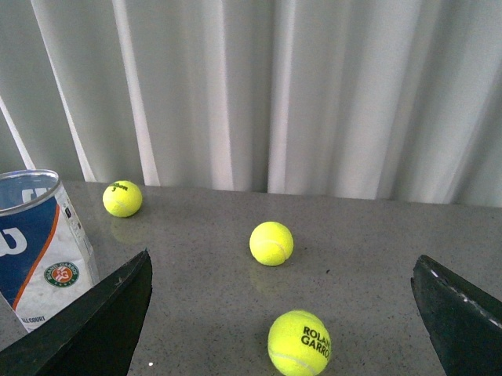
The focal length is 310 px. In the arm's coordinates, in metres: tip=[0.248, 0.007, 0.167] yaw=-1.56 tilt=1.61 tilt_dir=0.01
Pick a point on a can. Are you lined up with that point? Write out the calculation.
Can: pixel (38, 246)
Going straight down, the gripper lands: below the picture
Error right in the picture ≈ -0.189 m
Error up in the picture ≈ 0.130 m
Picture right, in the arm's axes = (cos(yaw), sin(yaw)) = (cos(-1.56), sin(-1.56)) = (0.011, -1.000)
Picture up, in the arm's axes = (-sin(yaw), cos(yaw)) = (1.000, 0.011)
Move = error right × picture right + error up × picture up = -0.189 × (0.011, -1.000) + 0.130 × (1.000, 0.011) = (0.128, 0.190) m
Goal = tip + move = (0.248, 0.007) + (0.128, 0.190) = (0.376, 0.197) m
Distance to move = √(0.128² + 0.190²) = 0.229 m
Lined up (within 0.02 m)? 0.229 ≥ 0.02, so no
